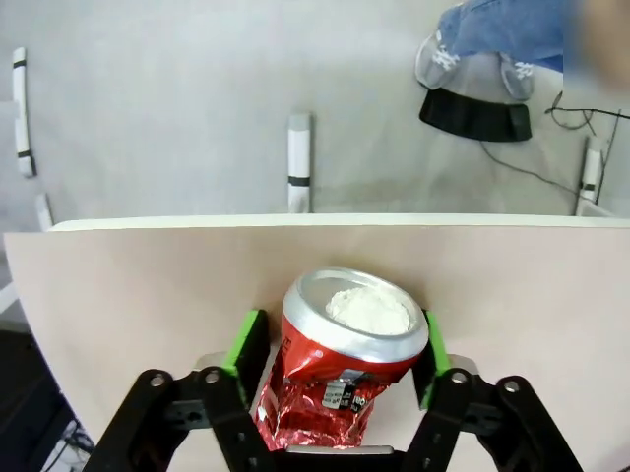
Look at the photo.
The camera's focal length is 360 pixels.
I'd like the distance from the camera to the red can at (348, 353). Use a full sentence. From the look of it, the red can at (348, 353) is 10.4 cm from the camera.
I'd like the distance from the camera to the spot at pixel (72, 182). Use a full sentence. From the look of it, the spot at pixel (72, 182) is 103.9 cm from the camera.
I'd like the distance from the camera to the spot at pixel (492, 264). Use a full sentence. From the look of it, the spot at pixel (492, 264) is 13.8 cm from the camera.
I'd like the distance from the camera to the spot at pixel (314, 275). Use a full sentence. From the look of it, the spot at pixel (314, 275) is 12.9 cm from the camera.
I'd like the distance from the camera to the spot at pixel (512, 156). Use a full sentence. From the look of it, the spot at pixel (512, 156) is 95.8 cm from the camera.
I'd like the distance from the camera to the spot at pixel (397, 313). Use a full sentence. From the look of it, the spot at pixel (397, 313) is 11.8 cm from the camera.
